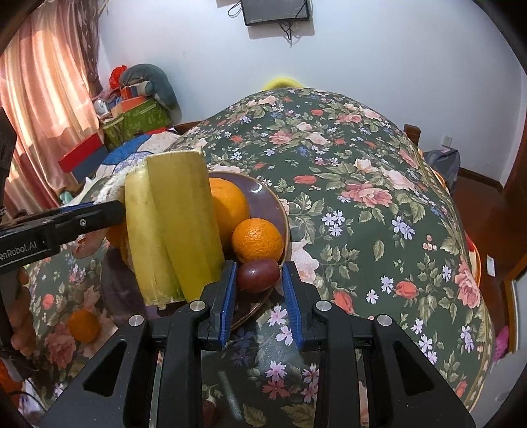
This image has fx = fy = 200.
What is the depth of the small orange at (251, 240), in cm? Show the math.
Physical size ≈ 3.4 cm
Edges: (231, 241), (282, 239)
Size in pixels = √((282 − 231)² + (241 − 239)²) = 51 px
Distance = focal length × physical size ÷ size in pixels = 200 × 3.4 ÷ 51 = 13.3 cm
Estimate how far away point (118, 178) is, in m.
0.132
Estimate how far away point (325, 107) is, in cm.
41.7
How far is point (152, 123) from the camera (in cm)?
132.4
